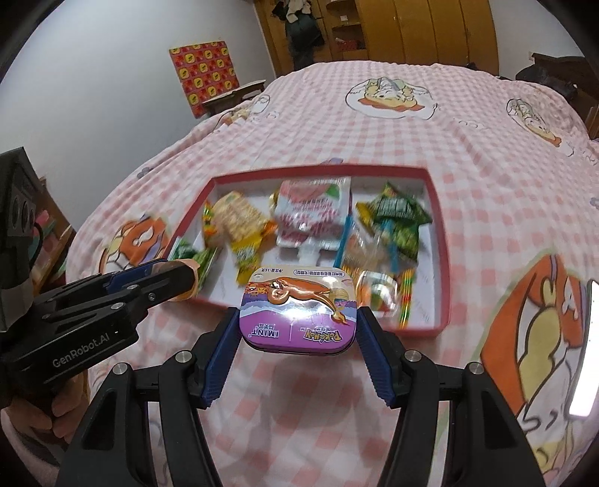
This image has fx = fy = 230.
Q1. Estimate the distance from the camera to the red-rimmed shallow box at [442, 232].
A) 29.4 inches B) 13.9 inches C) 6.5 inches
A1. C

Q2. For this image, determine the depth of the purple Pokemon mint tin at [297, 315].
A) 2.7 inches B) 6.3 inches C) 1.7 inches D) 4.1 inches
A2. D

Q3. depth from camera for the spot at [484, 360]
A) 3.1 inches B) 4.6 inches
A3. B

